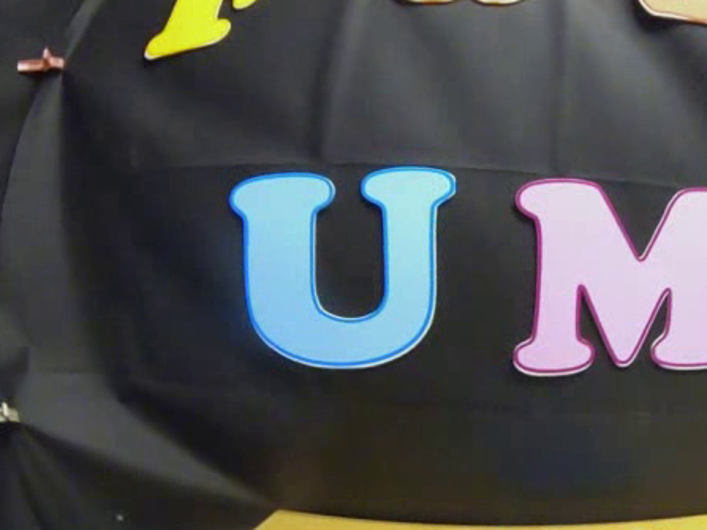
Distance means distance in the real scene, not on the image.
The distance of the spot at <323, 225> from the spot at <236, 269> is about 0.156 metres.
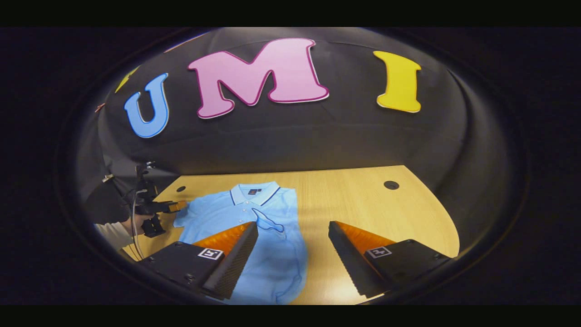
The distance of the spot at <380, 101> from the spot at <178, 161> is about 0.913 metres.
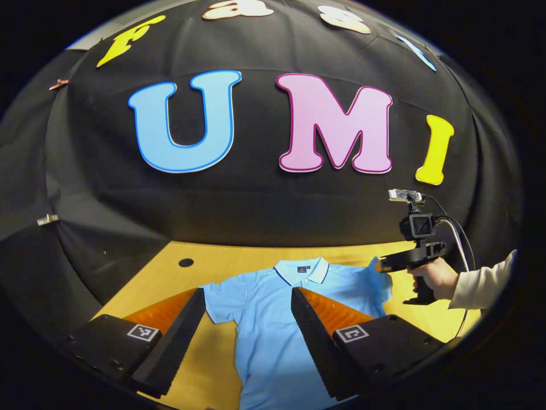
The distance of the wooden table at pixel <228, 264> from the spot at <211, 303> is about 0.186 metres.
